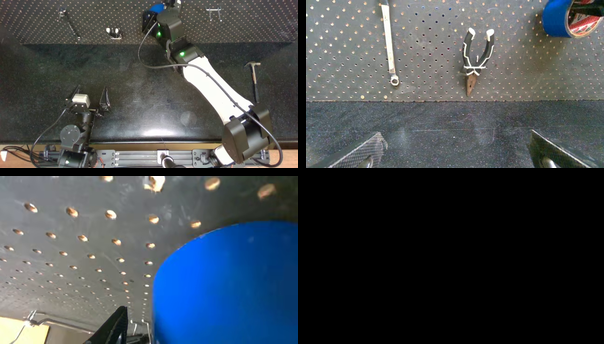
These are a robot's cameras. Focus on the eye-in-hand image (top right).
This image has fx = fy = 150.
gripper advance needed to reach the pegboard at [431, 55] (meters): 0.25
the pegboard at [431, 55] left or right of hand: left
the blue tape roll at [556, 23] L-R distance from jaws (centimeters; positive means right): +18
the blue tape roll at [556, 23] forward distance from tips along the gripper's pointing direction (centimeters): 25
